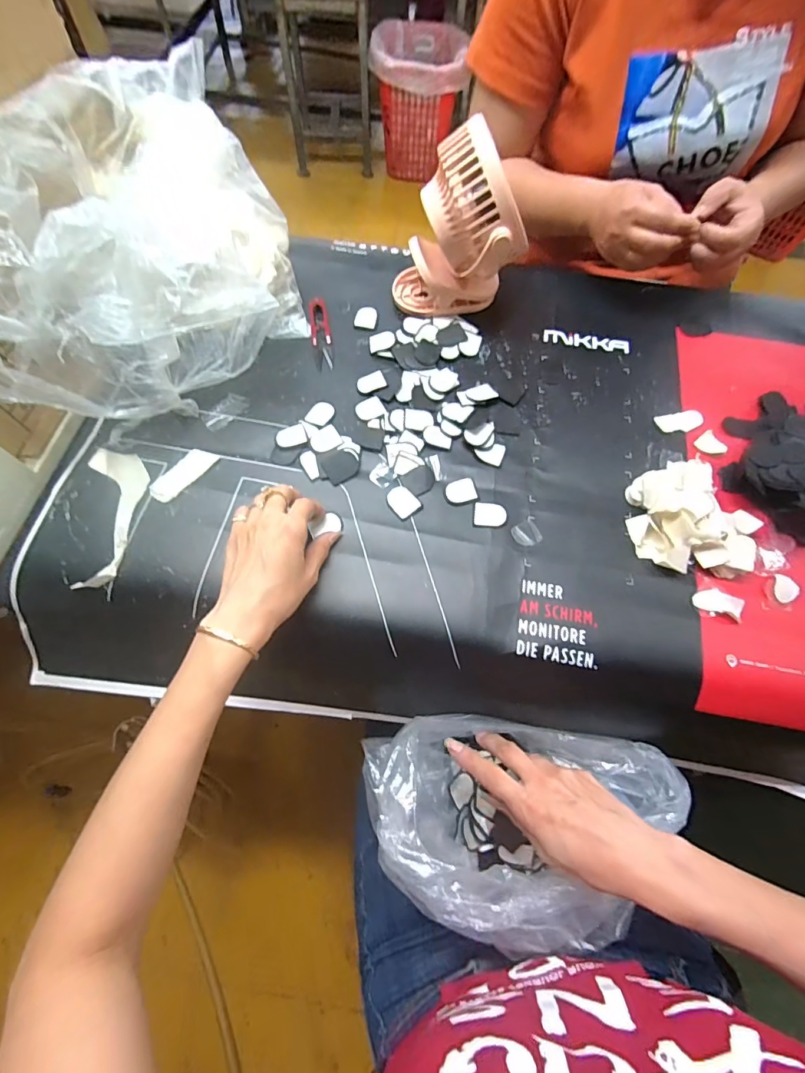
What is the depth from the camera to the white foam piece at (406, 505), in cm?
44.7
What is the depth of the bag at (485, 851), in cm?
38.7
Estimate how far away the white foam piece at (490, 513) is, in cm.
44.1
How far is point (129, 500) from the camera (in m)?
0.425
